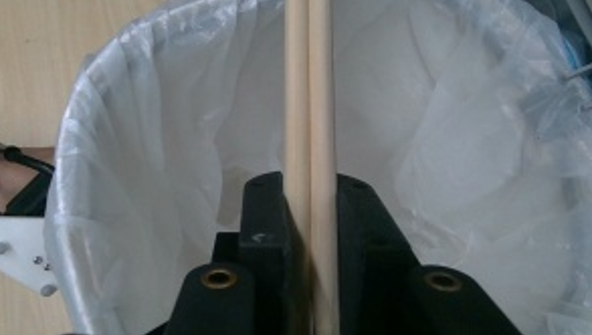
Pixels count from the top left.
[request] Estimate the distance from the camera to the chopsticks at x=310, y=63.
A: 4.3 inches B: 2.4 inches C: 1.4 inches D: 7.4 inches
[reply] A: 4.3 inches
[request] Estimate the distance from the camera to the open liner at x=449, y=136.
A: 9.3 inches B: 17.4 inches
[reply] A: 9.3 inches
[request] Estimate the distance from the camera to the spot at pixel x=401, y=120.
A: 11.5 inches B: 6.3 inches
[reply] A: 11.5 inches
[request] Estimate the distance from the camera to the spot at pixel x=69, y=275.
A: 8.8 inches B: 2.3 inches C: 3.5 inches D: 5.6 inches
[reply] D: 5.6 inches
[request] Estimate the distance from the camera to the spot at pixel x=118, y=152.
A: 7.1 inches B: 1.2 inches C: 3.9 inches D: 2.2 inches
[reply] A: 7.1 inches
